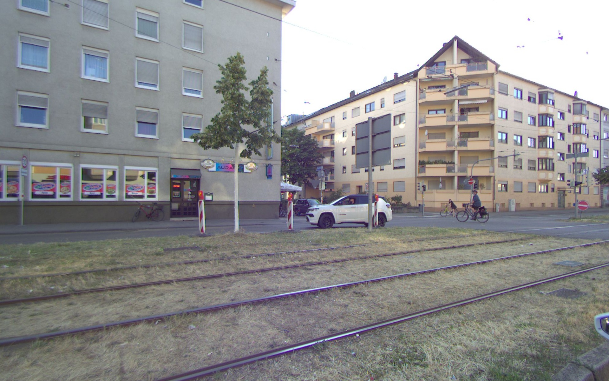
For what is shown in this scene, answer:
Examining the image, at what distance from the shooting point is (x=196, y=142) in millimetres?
8952

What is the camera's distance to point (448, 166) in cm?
3536

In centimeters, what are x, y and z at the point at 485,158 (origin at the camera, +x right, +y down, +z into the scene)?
(2064, -380, 3616)

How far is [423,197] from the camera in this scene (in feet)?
120

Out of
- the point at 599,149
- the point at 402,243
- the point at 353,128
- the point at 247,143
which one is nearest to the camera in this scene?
the point at 402,243

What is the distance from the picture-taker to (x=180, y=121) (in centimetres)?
1900

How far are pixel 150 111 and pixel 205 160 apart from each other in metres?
4.03

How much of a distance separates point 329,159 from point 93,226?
40.3 m

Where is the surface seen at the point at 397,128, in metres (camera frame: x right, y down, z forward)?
(11.68, -7.94, 40.25)

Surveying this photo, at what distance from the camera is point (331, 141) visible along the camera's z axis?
51.8 m

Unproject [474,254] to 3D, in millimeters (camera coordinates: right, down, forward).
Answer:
(4107, 1448, 7662)

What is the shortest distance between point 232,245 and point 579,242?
34.0 ft

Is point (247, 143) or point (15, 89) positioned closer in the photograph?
point (247, 143)

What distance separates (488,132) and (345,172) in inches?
794

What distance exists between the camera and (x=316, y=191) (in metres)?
61.3

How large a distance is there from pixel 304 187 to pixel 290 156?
45.4 ft

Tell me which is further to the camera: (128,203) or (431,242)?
(128,203)

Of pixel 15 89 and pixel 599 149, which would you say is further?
pixel 599 149

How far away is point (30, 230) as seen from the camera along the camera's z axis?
42.4 feet

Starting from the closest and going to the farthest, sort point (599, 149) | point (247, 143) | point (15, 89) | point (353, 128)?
point (247, 143)
point (353, 128)
point (15, 89)
point (599, 149)

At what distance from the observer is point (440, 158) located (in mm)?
35413

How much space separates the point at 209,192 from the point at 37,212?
844cm

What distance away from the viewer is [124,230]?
13268 mm
